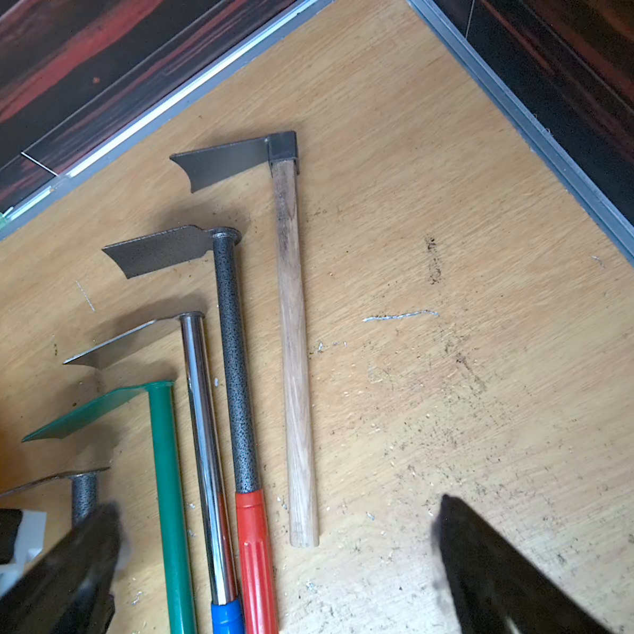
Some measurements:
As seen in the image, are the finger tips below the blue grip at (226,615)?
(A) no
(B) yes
A
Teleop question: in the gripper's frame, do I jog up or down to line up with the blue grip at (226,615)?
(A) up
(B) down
B
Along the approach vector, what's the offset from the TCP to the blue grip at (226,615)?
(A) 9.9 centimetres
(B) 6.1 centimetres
A
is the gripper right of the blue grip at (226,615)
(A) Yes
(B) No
A
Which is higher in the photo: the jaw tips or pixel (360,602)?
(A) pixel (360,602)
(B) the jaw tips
B
